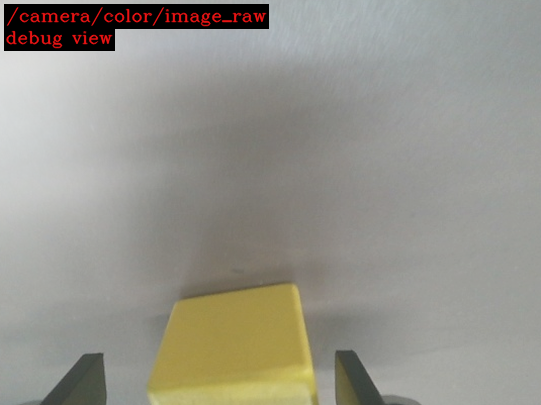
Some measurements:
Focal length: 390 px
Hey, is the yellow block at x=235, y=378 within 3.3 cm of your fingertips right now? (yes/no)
no
